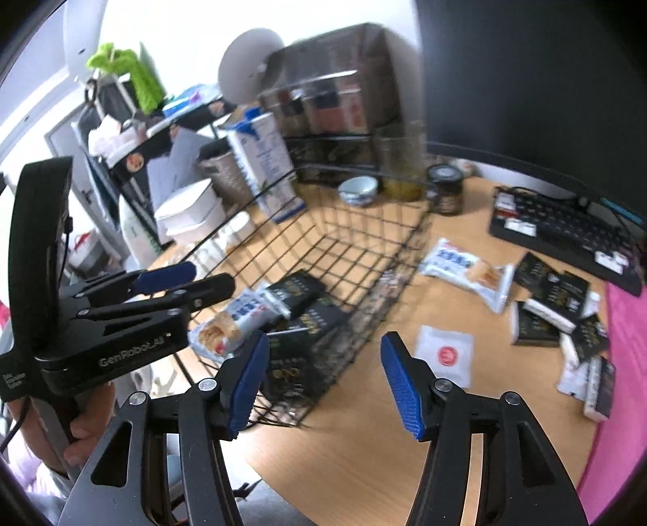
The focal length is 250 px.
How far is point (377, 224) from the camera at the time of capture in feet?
1.28

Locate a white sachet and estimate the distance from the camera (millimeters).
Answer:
[445, 356], 219 millimeters

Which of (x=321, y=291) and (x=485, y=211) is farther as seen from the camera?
(x=485, y=211)

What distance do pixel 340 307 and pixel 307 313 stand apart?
0.04m

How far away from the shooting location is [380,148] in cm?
34.9

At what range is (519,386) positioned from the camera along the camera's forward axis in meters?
0.17

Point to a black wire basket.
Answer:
[364, 238]

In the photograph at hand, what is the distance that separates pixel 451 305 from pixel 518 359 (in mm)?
104

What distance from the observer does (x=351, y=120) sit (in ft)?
1.18

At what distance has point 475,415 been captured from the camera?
0.06 meters

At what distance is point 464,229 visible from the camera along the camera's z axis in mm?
331

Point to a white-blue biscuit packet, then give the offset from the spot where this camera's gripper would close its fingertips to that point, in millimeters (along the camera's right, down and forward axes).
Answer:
(234,319), offset (-92, 13, 116)

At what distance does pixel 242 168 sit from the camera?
1.338ft

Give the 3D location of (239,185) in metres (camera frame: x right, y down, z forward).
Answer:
(-0.183, -0.191, 0.505)

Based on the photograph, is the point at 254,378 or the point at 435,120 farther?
the point at 435,120

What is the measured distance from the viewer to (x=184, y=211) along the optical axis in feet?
1.46

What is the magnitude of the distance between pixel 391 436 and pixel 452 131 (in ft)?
1.10

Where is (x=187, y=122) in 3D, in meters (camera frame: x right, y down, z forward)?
(-0.342, -0.378, 0.479)

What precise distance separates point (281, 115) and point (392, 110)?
0.22 meters

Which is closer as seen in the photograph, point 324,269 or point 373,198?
point 324,269
